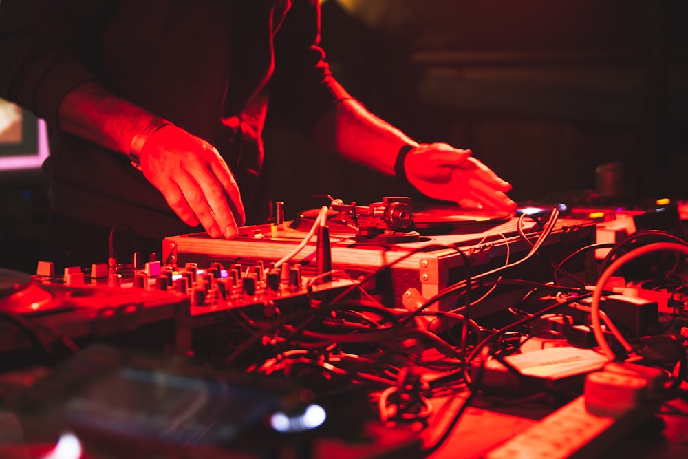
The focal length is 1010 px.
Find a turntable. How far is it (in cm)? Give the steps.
Position in the image: (382, 245)
Edges: (162, 248), (589, 241)
Apparent span = sqrt((589 - 162)^2 + (248 - 241)^2) = 427 px
Actual span: about 54.9 cm
Depth = focal length * actual span / apparent span = 1010 * 54.9 / 427 = 129.9 cm
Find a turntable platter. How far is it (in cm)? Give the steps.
Position in the image: (424, 219)
Edges: (294, 221), (513, 215)
Apparent span = sqrt((513 - 294)^2 + (221 - 215)^2) = 219 px
Actual span: about 30.8 cm
Depth = focal length * actual span / apparent span = 1010 * 30.8 / 219 = 142.0 cm
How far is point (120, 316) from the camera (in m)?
0.950
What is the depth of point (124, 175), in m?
1.648
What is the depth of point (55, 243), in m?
1.706
